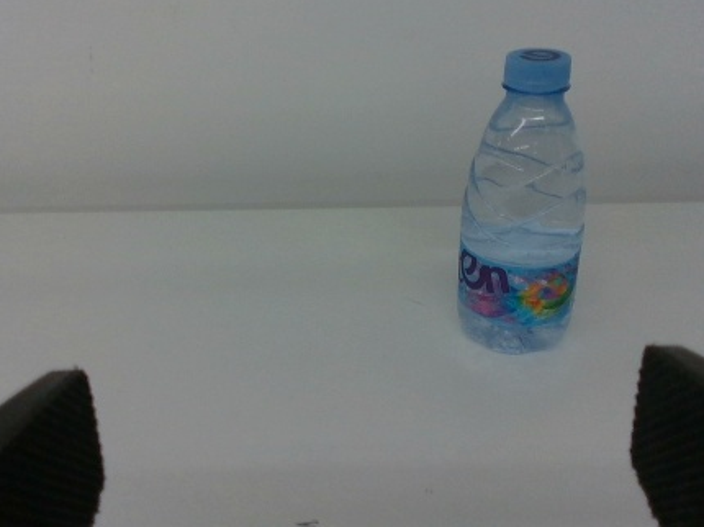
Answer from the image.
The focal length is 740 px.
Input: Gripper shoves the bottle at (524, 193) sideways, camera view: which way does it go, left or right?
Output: right
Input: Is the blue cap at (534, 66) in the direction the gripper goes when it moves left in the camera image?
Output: no
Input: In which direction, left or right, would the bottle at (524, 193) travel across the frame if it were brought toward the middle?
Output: left
